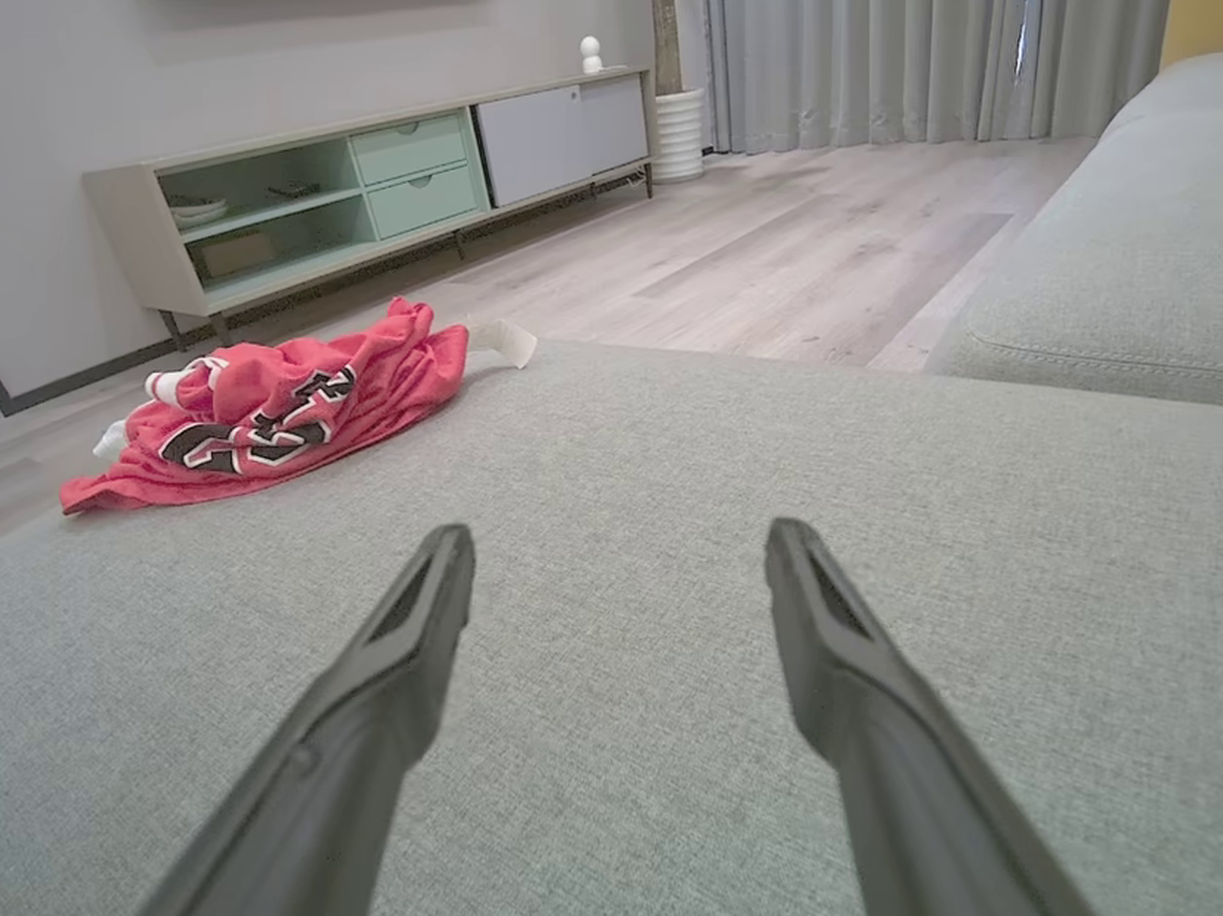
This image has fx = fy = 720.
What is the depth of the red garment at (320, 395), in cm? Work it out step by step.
Actual size ≈ 21.4 cm
Opposite edges: (120, 452), (466, 354)
Size in pixels = √((466 - 120)² + (452 - 354)²) = 360 px
Distance = focal length × actual size / size in pixels = 720 × 21.4 / 360 = 42.8 cm
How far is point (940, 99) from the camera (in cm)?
318.0
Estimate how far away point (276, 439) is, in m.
0.39
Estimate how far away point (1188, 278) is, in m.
0.51
